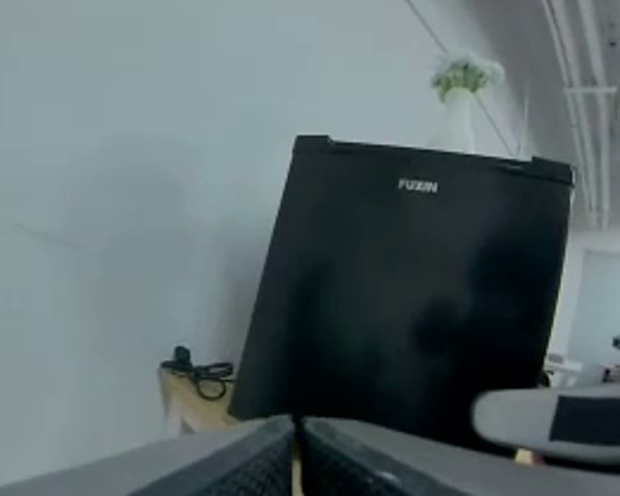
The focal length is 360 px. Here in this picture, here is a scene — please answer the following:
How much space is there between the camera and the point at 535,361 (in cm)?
40.2

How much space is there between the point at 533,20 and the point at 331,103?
2.75 meters

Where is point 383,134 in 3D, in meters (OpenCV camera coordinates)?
(0.260, -0.400, 1.211)

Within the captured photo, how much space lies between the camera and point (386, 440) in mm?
93

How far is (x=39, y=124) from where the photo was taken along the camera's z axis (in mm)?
502

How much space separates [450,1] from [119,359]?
2104 mm

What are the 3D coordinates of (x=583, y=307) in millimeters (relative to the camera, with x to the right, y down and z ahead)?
(4466, 985, 5068)

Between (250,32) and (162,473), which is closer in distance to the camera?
(162,473)

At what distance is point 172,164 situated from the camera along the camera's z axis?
27.25 inches

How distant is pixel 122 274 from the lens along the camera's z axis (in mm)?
642

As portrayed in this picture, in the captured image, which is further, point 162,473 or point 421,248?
point 421,248

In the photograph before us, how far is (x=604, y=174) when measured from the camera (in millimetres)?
3429

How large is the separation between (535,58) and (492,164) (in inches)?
134.24

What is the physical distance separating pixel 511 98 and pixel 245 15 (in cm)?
238.2

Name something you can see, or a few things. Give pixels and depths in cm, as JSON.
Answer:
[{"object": "fridge", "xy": [416, 288], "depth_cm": 46.6}]

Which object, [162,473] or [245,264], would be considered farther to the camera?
[245,264]

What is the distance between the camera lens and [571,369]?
10.009 feet

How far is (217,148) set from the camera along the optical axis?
0.76 metres
